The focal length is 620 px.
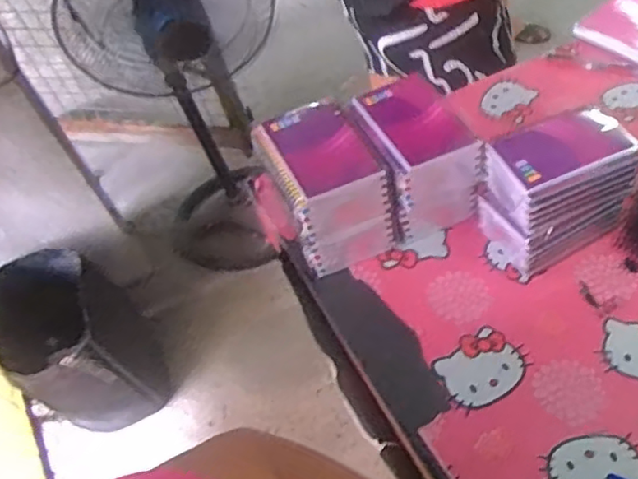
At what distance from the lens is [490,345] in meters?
0.582

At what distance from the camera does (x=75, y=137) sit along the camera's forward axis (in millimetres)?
2316

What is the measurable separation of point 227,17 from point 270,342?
2.784 feet

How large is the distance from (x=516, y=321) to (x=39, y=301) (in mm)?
1300

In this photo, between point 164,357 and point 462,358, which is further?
point 164,357

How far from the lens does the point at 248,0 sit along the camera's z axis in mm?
1604

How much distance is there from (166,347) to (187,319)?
0.098 m

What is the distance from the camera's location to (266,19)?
1.625 meters

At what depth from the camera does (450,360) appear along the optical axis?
1.904 ft

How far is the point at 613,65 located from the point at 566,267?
1.233 ft

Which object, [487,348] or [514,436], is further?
[487,348]

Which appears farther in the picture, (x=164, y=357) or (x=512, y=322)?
(x=164, y=357)

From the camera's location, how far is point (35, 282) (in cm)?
161.3

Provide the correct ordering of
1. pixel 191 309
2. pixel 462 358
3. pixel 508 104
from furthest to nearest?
pixel 191 309, pixel 508 104, pixel 462 358

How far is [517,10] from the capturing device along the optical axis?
2.574 m

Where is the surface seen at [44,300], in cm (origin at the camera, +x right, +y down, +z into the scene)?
(-59.8, 14.8, 160.7)

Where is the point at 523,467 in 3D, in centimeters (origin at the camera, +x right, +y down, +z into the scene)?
(17.5, 19.7, 49.7)

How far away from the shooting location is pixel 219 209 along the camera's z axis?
6.918ft

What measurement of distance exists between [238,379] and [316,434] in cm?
28.2

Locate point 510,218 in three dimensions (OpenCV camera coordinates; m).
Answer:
(0.197, -0.022, 0.612)

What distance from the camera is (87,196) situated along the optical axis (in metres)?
1.563

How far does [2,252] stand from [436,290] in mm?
1253

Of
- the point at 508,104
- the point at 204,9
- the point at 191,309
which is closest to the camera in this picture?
the point at 508,104
